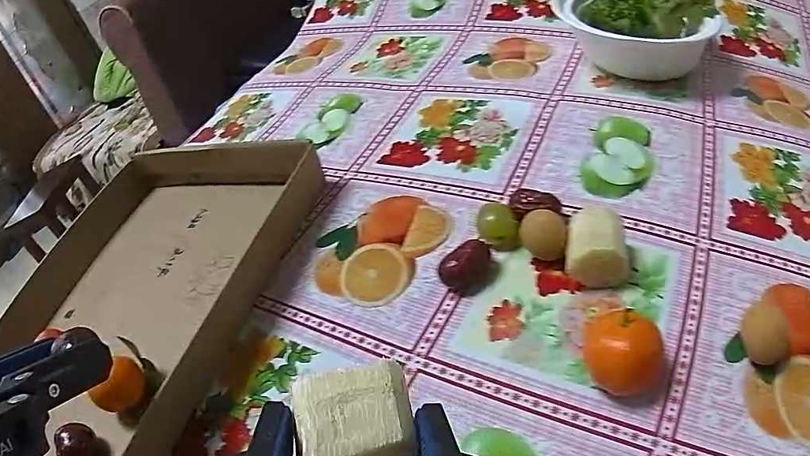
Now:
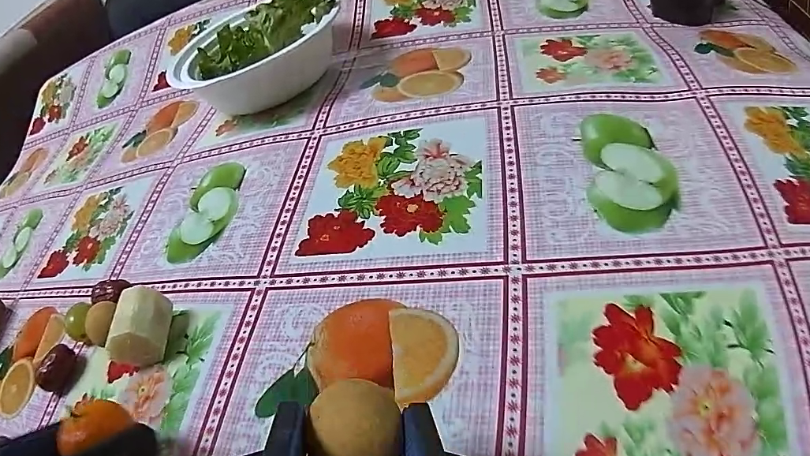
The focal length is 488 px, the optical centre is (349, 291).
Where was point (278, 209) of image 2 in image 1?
[698, 180]
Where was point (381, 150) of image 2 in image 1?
[772, 160]
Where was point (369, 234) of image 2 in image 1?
[782, 230]
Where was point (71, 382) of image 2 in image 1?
[479, 283]
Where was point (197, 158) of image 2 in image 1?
[582, 101]
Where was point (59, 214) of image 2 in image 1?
[391, 106]
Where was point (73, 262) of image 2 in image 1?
[438, 159]
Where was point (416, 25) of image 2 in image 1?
[756, 53]
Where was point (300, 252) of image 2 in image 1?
[730, 225]
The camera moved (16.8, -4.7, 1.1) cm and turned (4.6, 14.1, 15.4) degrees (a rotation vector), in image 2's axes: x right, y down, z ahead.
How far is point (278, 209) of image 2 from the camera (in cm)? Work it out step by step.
Same point in image 1: (698, 180)
Lens distortion: too large to triangulate
Depth ~ 27.6 cm
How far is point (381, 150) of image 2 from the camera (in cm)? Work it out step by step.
Same point in image 1: (772, 160)
Lens distortion: too large to triangulate
Depth ~ 27.8 cm
